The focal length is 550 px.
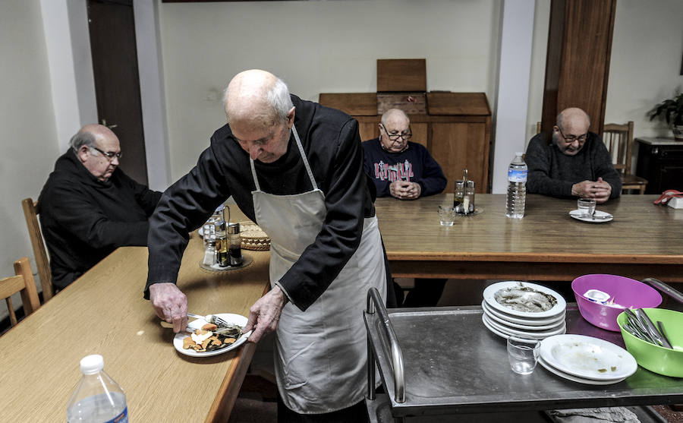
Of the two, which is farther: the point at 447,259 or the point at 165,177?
the point at 165,177

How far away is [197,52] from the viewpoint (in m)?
5.82

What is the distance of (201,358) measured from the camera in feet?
4.84

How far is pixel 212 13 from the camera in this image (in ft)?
18.7

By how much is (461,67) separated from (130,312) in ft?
15.6

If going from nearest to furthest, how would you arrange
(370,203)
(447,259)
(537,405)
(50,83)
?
(537,405), (370,203), (447,259), (50,83)

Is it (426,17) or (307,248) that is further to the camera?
(426,17)

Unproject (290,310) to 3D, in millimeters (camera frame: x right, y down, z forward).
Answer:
(-176, 342, 1885)

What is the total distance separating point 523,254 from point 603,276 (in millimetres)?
699

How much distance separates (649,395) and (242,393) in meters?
1.87

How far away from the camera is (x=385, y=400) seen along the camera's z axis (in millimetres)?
1628

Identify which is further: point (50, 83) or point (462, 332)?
point (50, 83)

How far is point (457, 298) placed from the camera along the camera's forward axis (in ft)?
11.9

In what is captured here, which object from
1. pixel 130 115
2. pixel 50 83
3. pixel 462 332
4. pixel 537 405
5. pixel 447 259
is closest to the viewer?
pixel 537 405

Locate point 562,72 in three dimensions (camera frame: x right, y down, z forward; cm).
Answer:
(157, -99, 389)

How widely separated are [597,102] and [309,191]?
2.99 metres

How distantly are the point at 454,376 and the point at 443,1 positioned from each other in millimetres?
4989

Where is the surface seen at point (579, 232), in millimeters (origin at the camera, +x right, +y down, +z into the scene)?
(1160, 104, 2674)

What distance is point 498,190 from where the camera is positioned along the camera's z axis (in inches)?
226

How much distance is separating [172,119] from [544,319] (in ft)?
17.4

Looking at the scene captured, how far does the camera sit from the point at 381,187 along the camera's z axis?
3.38 metres

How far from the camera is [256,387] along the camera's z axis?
2.52 meters

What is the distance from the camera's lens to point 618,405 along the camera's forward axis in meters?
1.22
